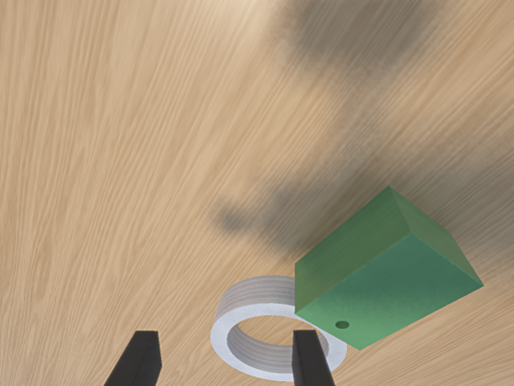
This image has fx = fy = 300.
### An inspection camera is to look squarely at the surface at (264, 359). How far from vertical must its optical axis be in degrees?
90

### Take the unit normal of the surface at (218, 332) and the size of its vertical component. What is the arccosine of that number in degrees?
0

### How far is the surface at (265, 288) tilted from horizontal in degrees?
90

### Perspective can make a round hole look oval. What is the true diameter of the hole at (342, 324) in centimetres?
0.8

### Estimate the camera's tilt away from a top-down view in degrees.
34

